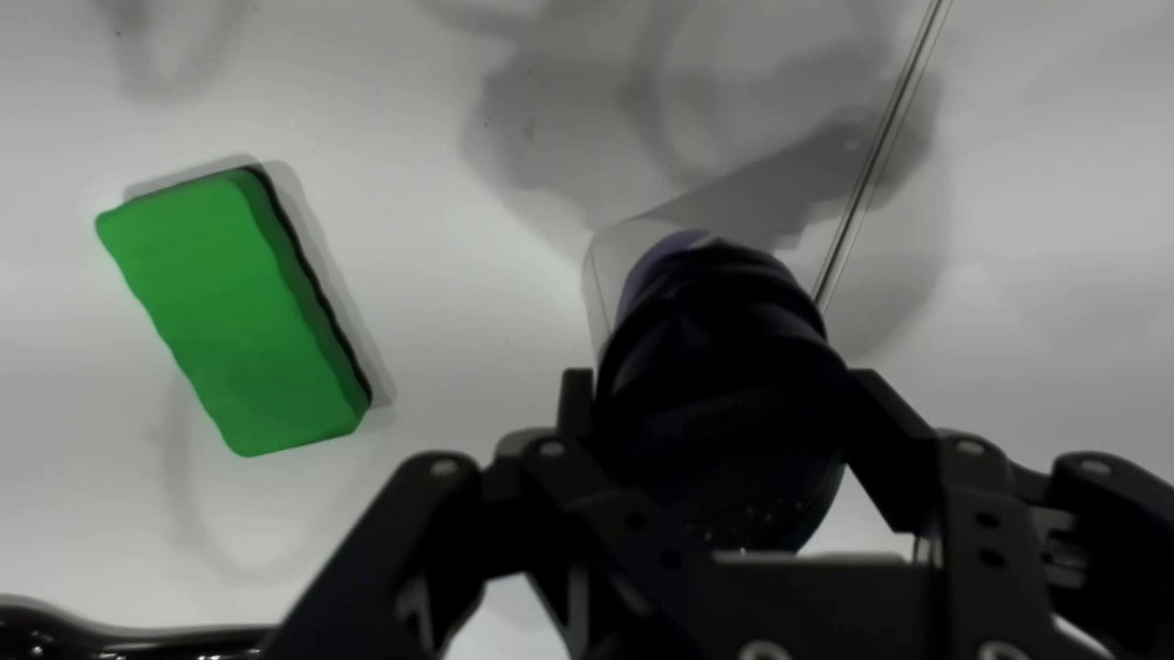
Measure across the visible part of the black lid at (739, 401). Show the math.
True size ≈ 6.0 cm
Edges: (601, 354), (843, 436)
Size in pixels = √((843 - 601)² + (436 - 354)²) = 256 px
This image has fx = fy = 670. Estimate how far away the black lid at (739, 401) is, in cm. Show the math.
Distance from the camera = focal length · true size / size in pixels = 670 · 6.0 / 256 = 15.7 cm
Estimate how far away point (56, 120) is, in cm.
22.9
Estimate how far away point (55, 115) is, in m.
0.228
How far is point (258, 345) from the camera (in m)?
0.243
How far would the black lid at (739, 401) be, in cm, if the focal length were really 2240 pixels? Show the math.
Distance from the camera = focal length · true size / size in pixels = 2240 · 6.0 / 256 = 52.5 cm
